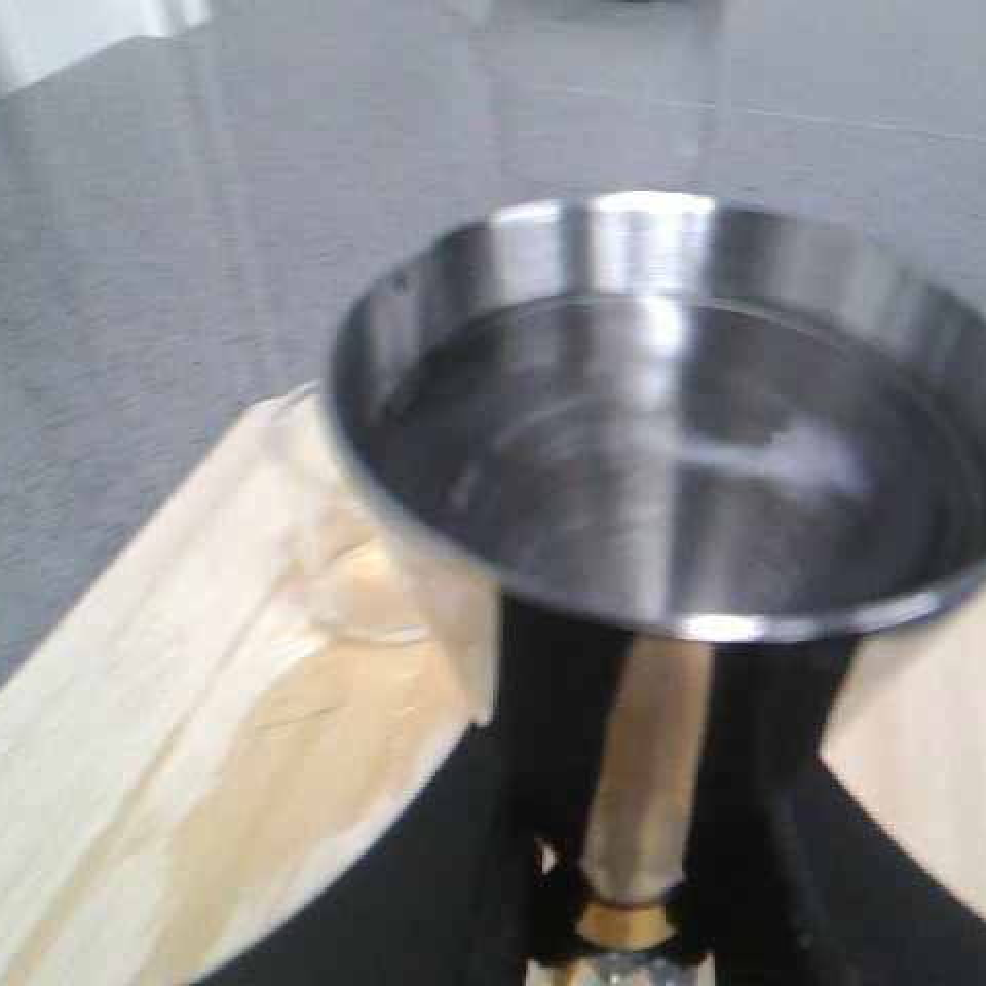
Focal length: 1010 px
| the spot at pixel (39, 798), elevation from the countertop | 2.1 centimeters |
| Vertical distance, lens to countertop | 23.5 centimeters |
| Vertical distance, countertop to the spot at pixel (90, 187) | 0.0 centimeters |
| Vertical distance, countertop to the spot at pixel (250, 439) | 2.0 centimeters |
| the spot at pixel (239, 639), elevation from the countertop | 2.0 centimeters |
